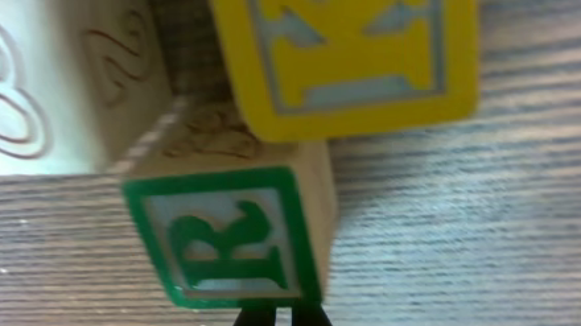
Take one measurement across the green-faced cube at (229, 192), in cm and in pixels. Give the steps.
Real span ≈ 3.9 cm
Opposite edges: (229, 104), (229, 306)
Apparent span = 306 − 104 = 202 px
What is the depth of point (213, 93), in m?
0.09
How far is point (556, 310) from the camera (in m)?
0.11
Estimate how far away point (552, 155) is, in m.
0.09
